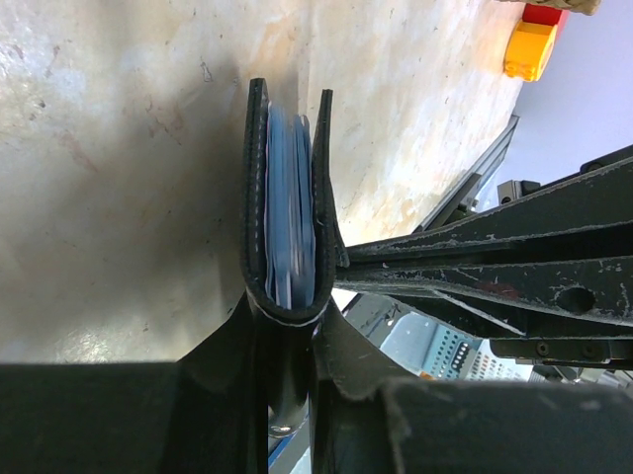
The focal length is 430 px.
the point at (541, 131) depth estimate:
66.4 cm
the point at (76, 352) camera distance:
10.6 cm
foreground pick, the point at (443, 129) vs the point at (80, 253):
the point at (80, 253)
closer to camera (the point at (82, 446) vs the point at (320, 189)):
the point at (82, 446)
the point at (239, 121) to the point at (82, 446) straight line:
10.9 cm
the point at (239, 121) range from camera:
12.6 cm
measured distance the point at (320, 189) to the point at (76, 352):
7.5 cm
